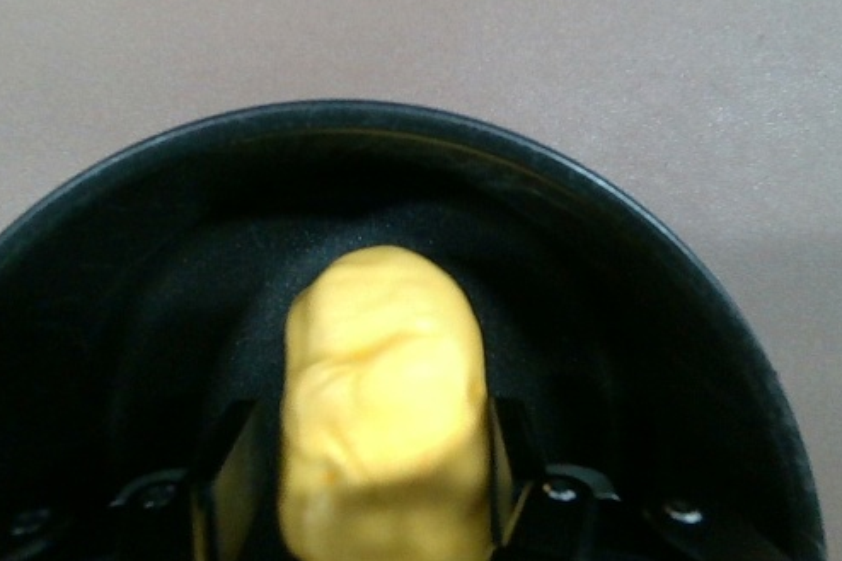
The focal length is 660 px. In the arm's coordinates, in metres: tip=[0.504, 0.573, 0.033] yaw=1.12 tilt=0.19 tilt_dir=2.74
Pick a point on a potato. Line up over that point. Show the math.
Potato: at (384, 374)
Going straight down, the gripper lands at: (376, 428)
Gap right in the image: about 0.004 m
Gap up in the image: about 0.020 m
Image right, in the arm's axes = (cos(yaw), sin(yaw)) = (cos(1.12), sin(1.12)) = (0.436, 0.900)
Image up, in the arm's axes = (-sin(yaw), cos(yaw)) = (-0.900, 0.436)
Move = gap right * image right + gap up * image up = 0.004 * (0.436, 0.900) + 0.020 * (-0.900, 0.436) = (-0.016, 0.012) m
Target = tip + move = (0.504, 0.573) + (-0.016, 0.012) = (0.488, 0.585) m
Distance to move = sqrt((-0.016)^2 + 0.012^2) = 0.02000 m
Already lined up (within 0.02 m)? 0.02000 >= 0.02, so no
